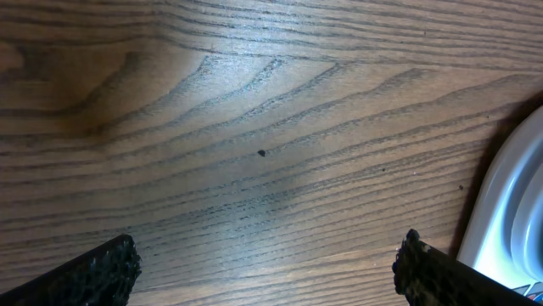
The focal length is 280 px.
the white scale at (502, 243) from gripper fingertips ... 0.202 m
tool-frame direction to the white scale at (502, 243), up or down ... down
